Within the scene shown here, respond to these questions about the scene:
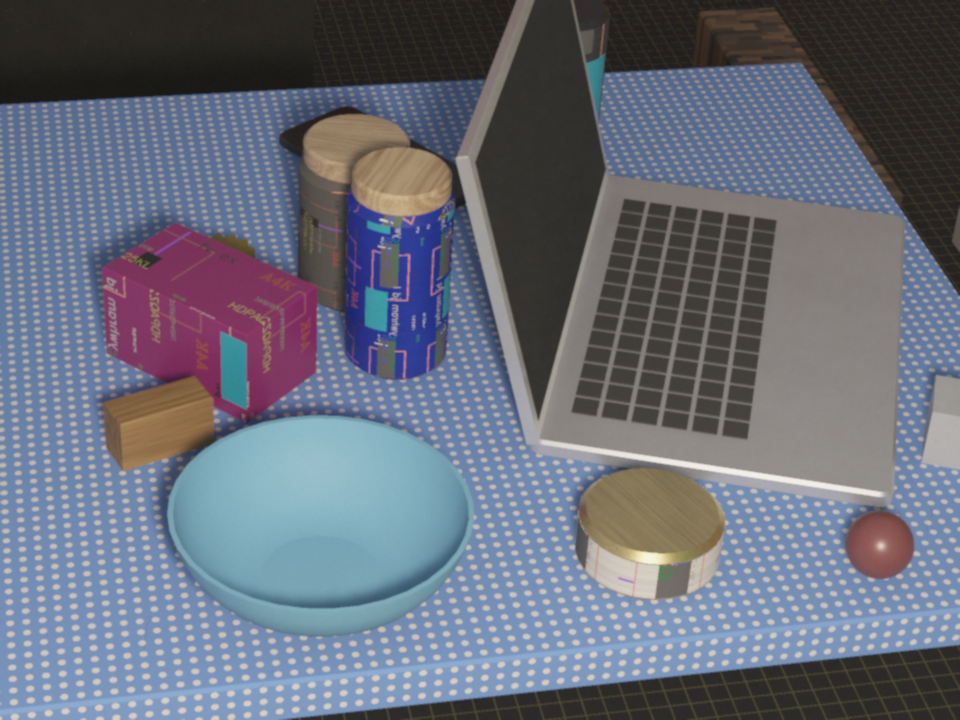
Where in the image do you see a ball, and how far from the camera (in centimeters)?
[879, 544], 123.0 centimeters

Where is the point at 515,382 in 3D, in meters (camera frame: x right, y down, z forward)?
(0.022, 0.014, 1.302)

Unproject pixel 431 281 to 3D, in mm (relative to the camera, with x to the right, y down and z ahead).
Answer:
(-30, -49, 1345)

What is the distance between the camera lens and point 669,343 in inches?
55.71

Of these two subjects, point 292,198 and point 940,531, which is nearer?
point 940,531

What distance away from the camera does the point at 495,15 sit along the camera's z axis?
379.9cm

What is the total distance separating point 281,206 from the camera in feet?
5.087

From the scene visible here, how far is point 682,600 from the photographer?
123.1 centimetres

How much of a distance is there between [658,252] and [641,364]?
13.5 cm

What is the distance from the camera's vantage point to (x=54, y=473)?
1.293m

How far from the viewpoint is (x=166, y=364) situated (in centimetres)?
136.1

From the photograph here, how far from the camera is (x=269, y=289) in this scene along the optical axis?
1.343 metres

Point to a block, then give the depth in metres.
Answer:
(159, 423), 1.291 metres

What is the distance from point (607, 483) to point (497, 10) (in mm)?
2650

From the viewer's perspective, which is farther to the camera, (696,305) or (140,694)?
(696,305)

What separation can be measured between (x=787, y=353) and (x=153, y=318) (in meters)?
0.413

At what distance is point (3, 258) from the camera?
4.846 ft

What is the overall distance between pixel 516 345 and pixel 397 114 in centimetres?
42.9
